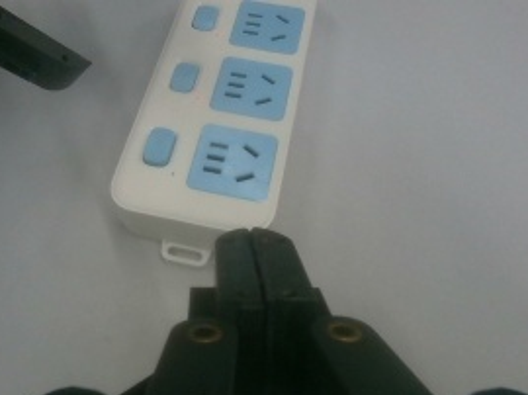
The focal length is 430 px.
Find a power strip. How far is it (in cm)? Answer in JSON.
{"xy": [196, 180], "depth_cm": 17.9}
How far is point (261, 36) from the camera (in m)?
0.21
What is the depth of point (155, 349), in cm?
18.0
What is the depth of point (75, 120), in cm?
22.7
